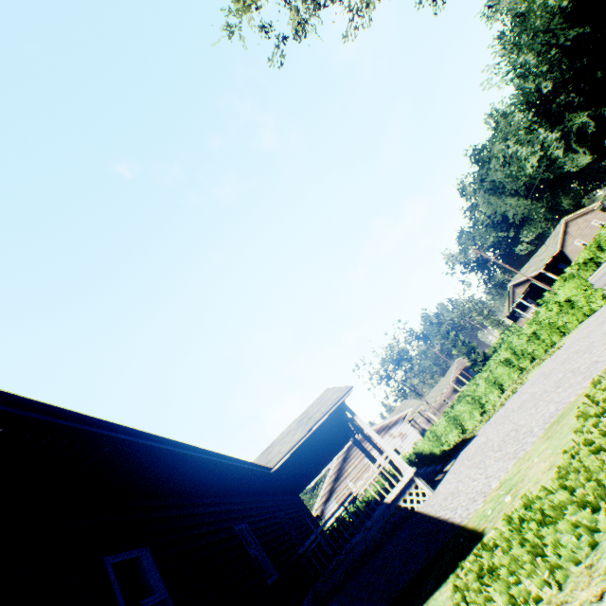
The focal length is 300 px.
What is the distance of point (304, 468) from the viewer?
15547 mm

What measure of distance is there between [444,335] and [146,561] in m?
63.0

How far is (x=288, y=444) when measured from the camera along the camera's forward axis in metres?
12.3

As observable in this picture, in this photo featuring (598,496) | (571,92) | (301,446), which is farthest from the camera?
(571,92)

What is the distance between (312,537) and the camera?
10320mm

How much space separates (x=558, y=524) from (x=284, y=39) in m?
18.3

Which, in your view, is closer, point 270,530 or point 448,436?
point 270,530

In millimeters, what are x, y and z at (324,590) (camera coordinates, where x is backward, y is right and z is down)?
(-9594, 675, 9099)

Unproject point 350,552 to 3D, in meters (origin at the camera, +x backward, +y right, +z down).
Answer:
(-9.95, 1.57, 8.19)

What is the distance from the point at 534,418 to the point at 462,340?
57135mm

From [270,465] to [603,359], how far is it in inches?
418

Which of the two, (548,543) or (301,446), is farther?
(301,446)

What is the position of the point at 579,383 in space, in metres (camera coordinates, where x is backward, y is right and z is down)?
(-6.92, 6.33, 1.83)

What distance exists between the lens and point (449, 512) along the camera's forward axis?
663 cm

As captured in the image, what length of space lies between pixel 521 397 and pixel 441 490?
597 centimetres

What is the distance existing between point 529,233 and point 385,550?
91707 millimetres

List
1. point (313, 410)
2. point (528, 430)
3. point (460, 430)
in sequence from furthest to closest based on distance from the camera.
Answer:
point (460, 430) > point (313, 410) > point (528, 430)

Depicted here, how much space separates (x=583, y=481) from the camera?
2809mm

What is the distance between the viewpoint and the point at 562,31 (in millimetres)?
38250

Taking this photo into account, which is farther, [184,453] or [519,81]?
[519,81]

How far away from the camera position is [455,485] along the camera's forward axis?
27.7ft

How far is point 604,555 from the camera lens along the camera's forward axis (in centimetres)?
209

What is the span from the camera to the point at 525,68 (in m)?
49.1
